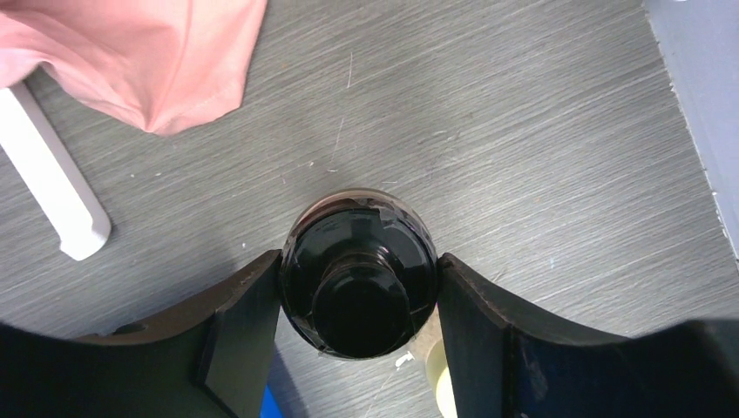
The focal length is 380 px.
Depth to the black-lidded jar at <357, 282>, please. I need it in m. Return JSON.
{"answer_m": 0.105}
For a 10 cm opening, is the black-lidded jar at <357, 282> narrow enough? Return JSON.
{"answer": true}
